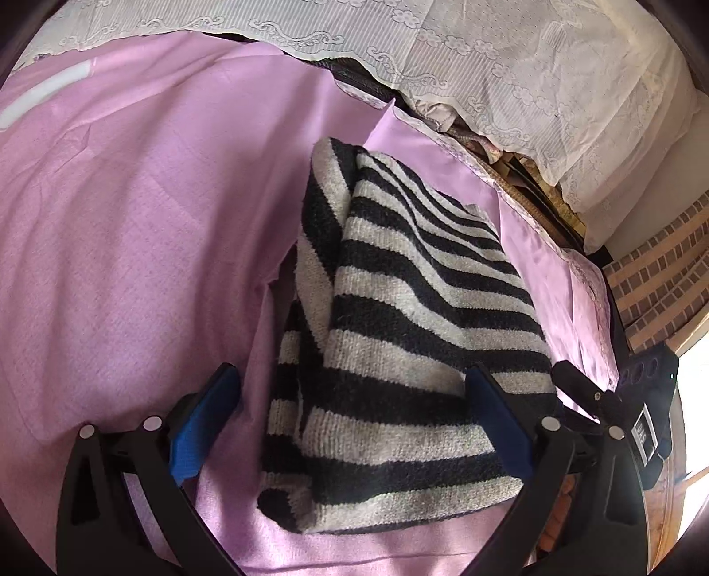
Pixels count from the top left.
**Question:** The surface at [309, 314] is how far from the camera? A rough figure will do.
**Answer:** ~10 cm

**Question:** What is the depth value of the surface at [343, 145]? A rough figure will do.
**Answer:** ~14 cm

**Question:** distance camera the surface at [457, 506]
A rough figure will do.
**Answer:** ~8 cm

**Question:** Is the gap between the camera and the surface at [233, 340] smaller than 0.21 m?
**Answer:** Yes

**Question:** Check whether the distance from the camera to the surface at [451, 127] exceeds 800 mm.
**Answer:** No

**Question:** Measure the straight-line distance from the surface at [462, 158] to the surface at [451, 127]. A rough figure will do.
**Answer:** ~17 cm

